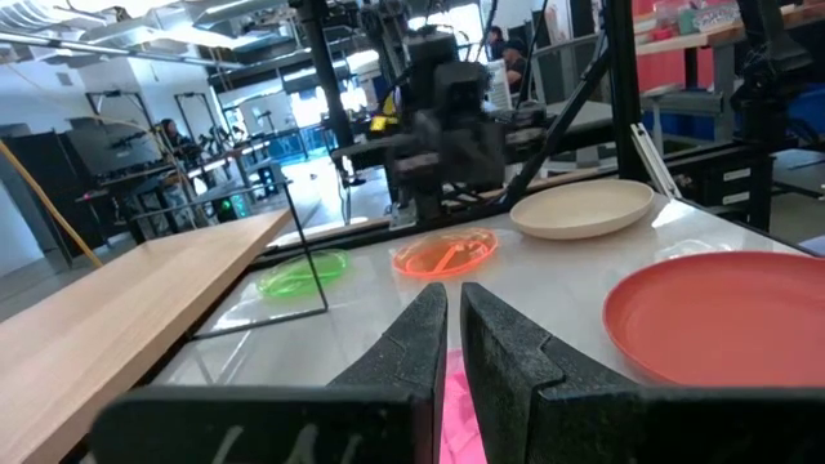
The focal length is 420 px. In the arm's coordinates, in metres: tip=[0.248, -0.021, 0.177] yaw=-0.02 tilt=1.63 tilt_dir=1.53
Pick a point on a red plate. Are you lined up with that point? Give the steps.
Red plate: at (714, 316)
Spot straight below the gripper: below the image
Offset right in the image ≈ 0.209 m
Offset up in the image ≈ 0.220 m
Image right, in the arm's axes = (cos(yaw), sin(yaw)) = (cos(-0.02), sin(-0.02)) = (1.000, -0.020)
Image up, in the arm's axes = (-sin(yaw), cos(yaw)) = (0.020, 1.000)
Move = offset right · image right + offset up · image up = 0.209 · (1.000, -0.020) + 0.220 · (0.020, 1.000) = (0.213, 0.216) m
Goal = tip + move = (0.248, -0.021) + (0.213, 0.216) = (0.461, 0.195) m
Length of the move = √(0.213² + 0.216²) = 0.303 m
Lined up (within 0.02 m)? 0.303 ≥ 0.02, so no
